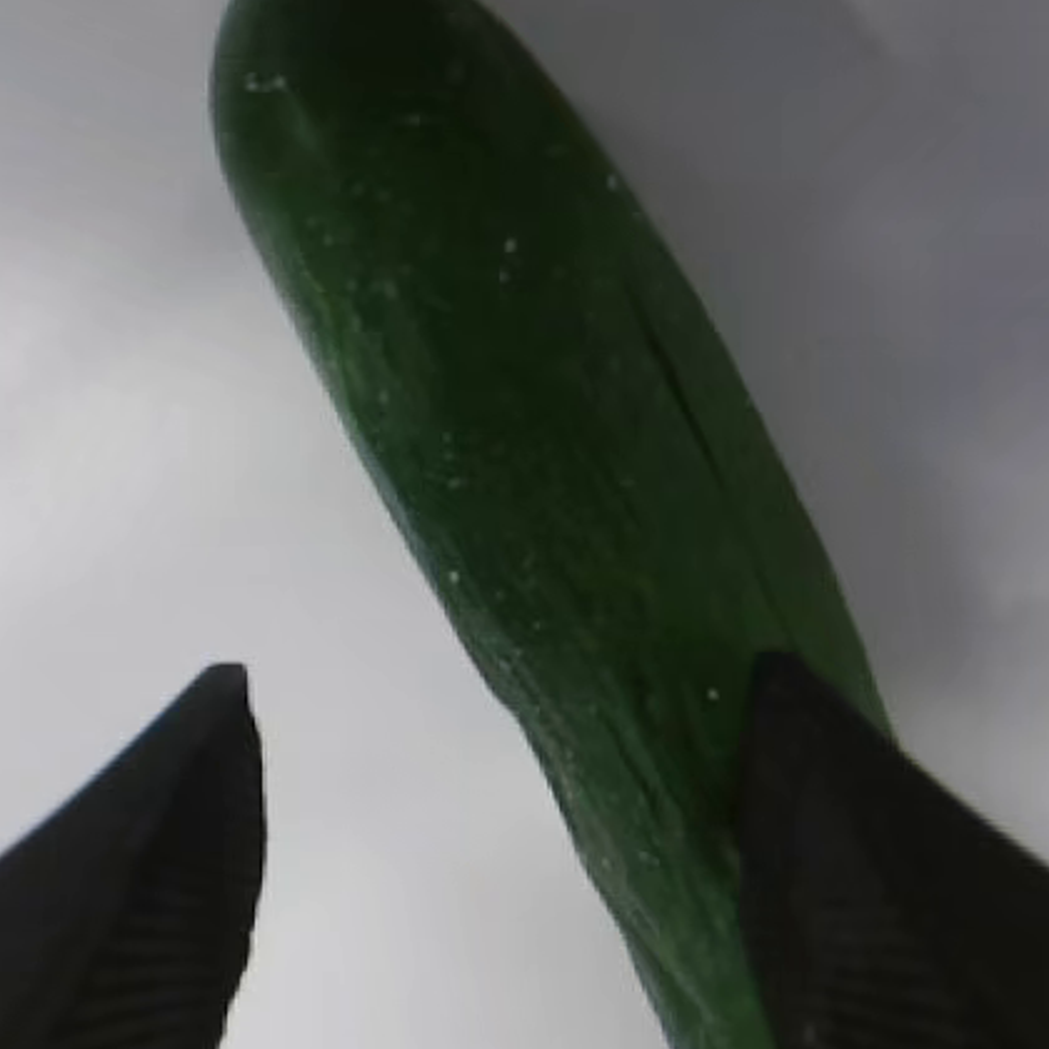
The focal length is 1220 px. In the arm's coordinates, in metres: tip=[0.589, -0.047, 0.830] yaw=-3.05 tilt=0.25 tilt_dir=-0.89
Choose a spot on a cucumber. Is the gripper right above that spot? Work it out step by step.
Cucumber: pixel (525, 505)
Spot straight below the gripper: (539, 584)
Error right in the picture: about 0.003 m
Error up in the picture: about 0.024 m
Picture right, in the arm's axes = (cos(yaw), sin(yaw)) = (cos(-3.05), sin(-3.05)) = (-0.996, -0.091)
Picture up, in the arm's axes = (-sin(yaw), cos(yaw)) = (0.091, -0.996)
Move = error right * picture right + error up * picture up = 0.003 * (-0.996, -0.091) + 0.024 * (0.091, -0.996) = (-0.001, -0.024) m
New position = tip + move = (0.589, -0.047) + (-0.001, -0.024) = (0.588, -0.071) m
Length of the move = sqrt((-0.001)^2 + (-0.024)^2) = 0.024 m
Lined up (within 0.02 m)? 0.024 >= 0.02, so no
